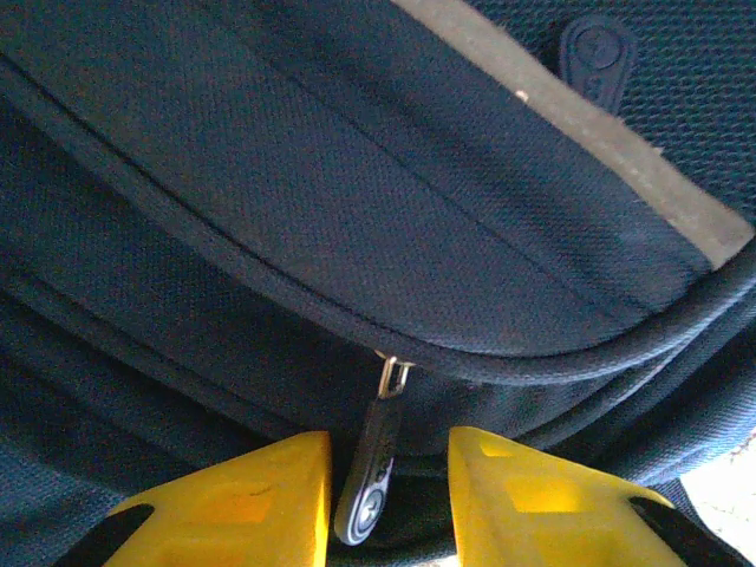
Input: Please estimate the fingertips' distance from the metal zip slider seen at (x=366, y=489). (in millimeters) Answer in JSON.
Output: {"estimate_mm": 9}
